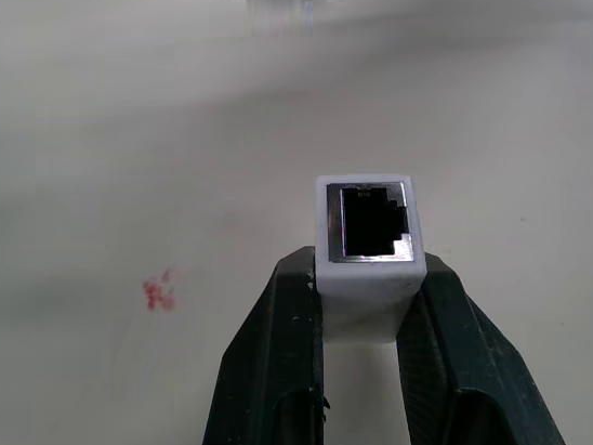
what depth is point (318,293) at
about 0.077 m
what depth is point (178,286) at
about 0.121 m
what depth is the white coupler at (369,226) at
about 0.078 m
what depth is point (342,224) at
about 0.076 m
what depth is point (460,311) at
about 0.070 m
